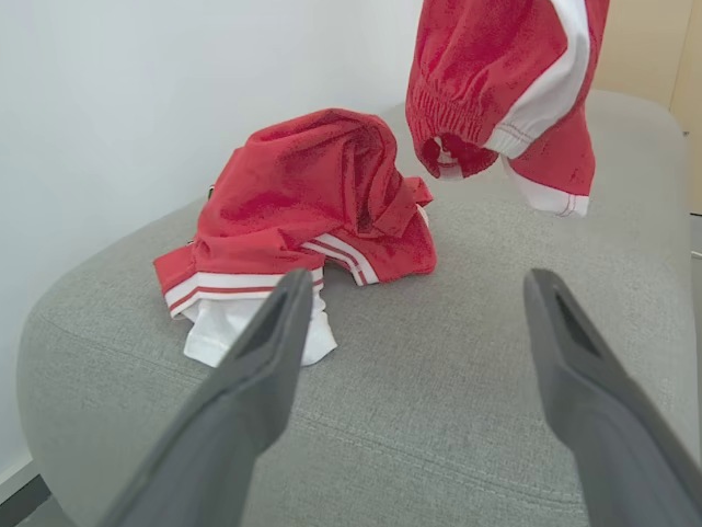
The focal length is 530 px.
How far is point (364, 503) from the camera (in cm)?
33.3
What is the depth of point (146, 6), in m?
0.615
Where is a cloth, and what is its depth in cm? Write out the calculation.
Pixel: (312, 205)
Edge pixels: (193, 321), (395, 160)
Size in the image = sqrt((395 - 193)^2 + (321 - 160)^2) = 258 px
Actual size ≈ 19.0 cm
Distance from the camera = focal length * actual size / size in the image = 530 * 19.0 / 258 = 39.0 cm
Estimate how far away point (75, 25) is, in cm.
54.5
